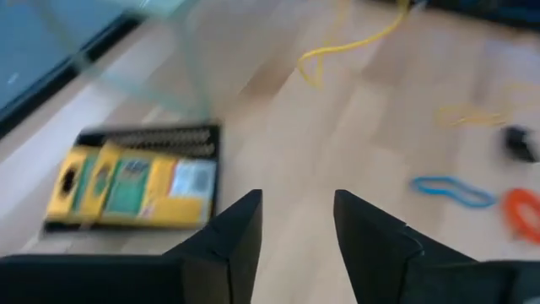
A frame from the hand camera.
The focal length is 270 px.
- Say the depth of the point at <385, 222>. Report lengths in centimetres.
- ~7.6 cm
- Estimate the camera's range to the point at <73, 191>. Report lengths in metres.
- ~0.253 m
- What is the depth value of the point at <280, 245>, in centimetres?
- ~27.5 cm
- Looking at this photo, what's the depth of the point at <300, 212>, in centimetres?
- ~29.1 cm
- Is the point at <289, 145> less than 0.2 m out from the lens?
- no
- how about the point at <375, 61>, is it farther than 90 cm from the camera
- no
